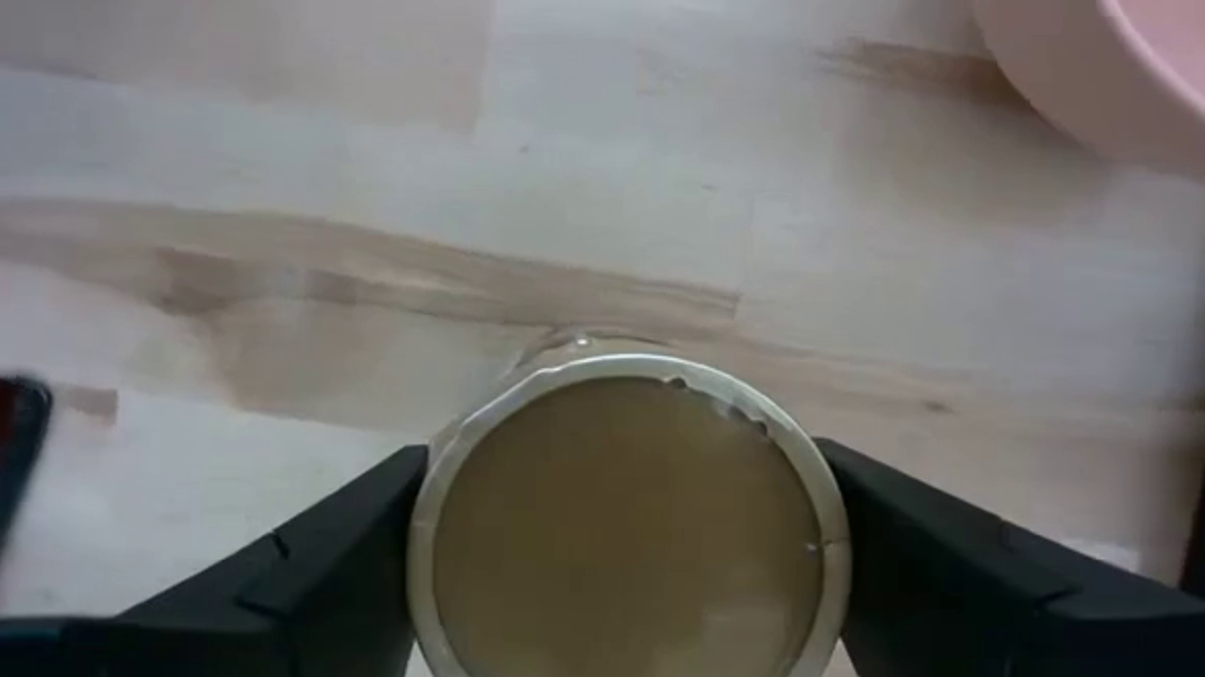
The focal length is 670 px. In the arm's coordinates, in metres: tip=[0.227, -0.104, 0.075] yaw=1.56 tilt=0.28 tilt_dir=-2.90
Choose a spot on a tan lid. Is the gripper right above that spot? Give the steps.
Tan lid: at (628, 546)
Spot straight below the gripper: (631, 481)
Gap right in the image ≈ -0.001 m
Gap up in the image ≈ -0.002 m
Image right, in the arm's axes = (cos(yaw), sin(yaw)) = (cos(1.56), sin(1.56)) = (0.011, 1.000)
Image up, in the arm's axes = (-sin(yaw), cos(yaw)) = (-1.000, 0.011)
Move = gap right × image right + gap up × image up = -0.001 × (0.011, 1.000) + (-0.002) × (-1.000, 0.011) = (0.002, -0.001) m
Target = tip + move = (0.227, -0.104) + (0.002, -0.001) = (0.229, -0.105) m
Distance to move = √(0.002² + (-0.001)²) = 0.002 m
Lined up (within 0.02 m)? 0.002 < 0.02, so yes
